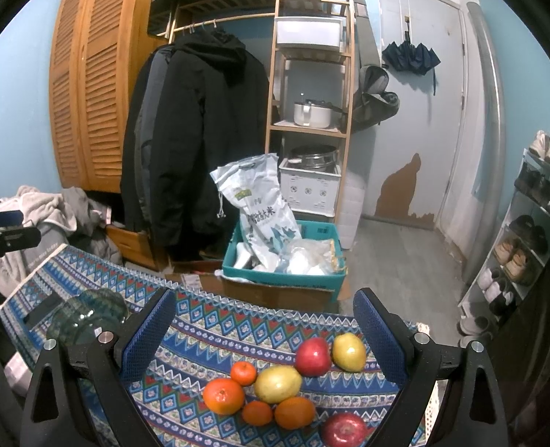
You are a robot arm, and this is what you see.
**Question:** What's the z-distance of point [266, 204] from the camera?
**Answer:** 28.4 in

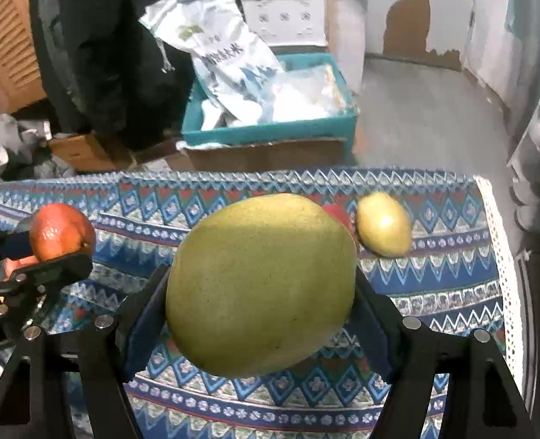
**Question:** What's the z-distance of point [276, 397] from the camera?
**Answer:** 9.2 in

